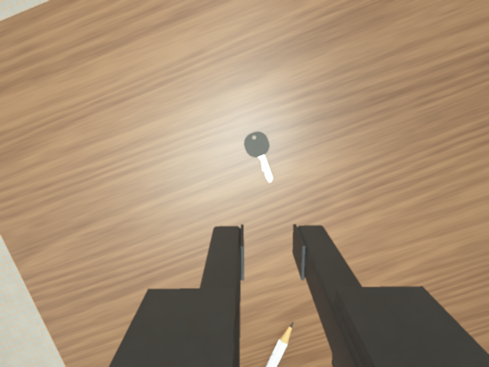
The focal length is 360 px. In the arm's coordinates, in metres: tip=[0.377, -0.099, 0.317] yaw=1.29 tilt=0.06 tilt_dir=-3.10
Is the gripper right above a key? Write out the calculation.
Key: at (258, 150)
Going straight down, the gripper lands at: (257, 169)
Error right in the image ≈ 0.000 m
Error up in the image ≈ 0.020 m
Image right, in the arm's axes = (cos(yaw), sin(yaw)) = (cos(1.29), sin(1.29)) = (0.277, 0.961)
Image up, in the arm's axes = (-sin(yaw), cos(yaw)) = (-0.961, 0.277)
Move = error right * image right + error up * image up = 0.000 * (0.277, 0.961) + 0.020 * (-0.961, 0.277) = (-0.019, 0.006) m
Target = tip + move = (0.377, -0.099) + (-0.019, 0.006) = (0.358, -0.093) m
Length of the move = sqrt((-0.019)^2 + 0.006^2) = 0.01992 m
Lined up (within 0.02 m)? 0.01992 < 0.02, so yes
